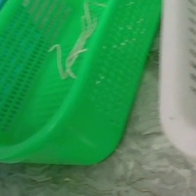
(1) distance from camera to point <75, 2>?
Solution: 576 millimetres.
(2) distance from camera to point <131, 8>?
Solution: 331 millimetres.
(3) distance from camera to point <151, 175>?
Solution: 289 millimetres.
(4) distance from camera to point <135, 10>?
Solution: 337 millimetres.
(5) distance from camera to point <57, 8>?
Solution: 559 millimetres.
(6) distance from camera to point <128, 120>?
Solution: 347 millimetres.
